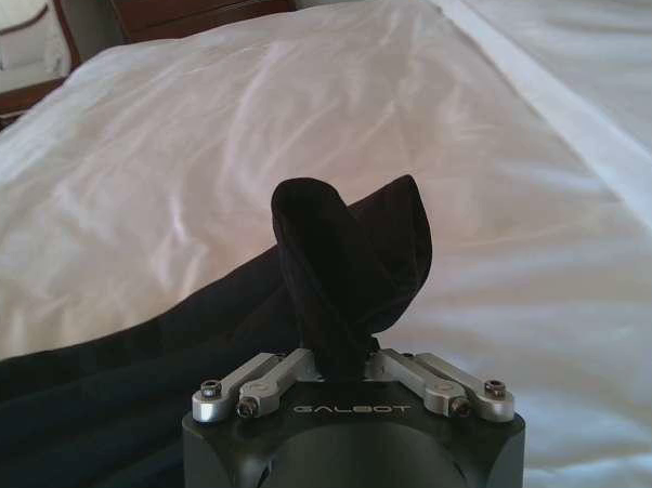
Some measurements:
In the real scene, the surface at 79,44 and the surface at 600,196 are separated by 3105 mm, point to point.
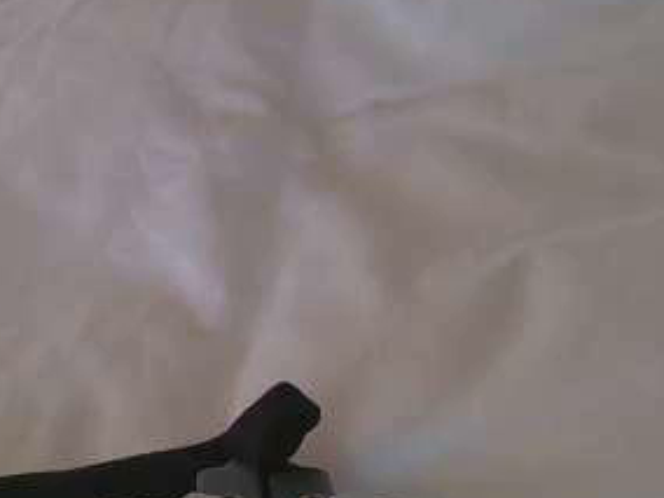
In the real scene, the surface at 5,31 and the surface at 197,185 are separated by 294 mm, point to point.
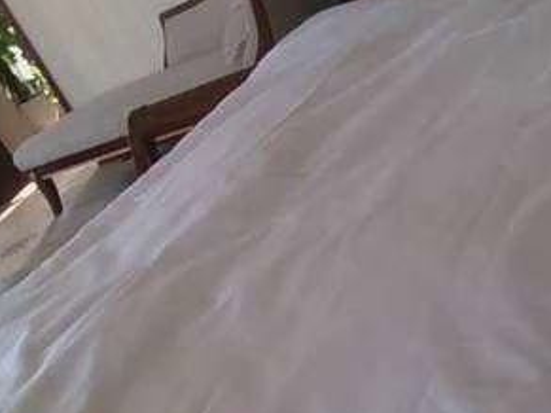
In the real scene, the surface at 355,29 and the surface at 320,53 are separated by 75 mm, point to point.
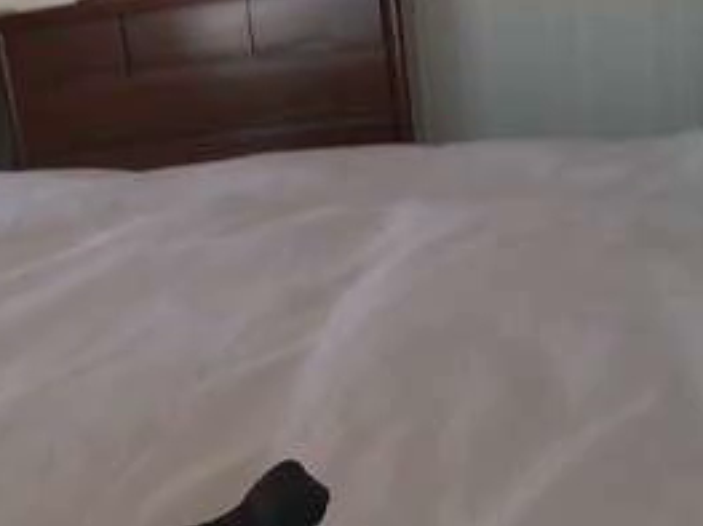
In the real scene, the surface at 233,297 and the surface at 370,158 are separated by 577 mm, point to point.
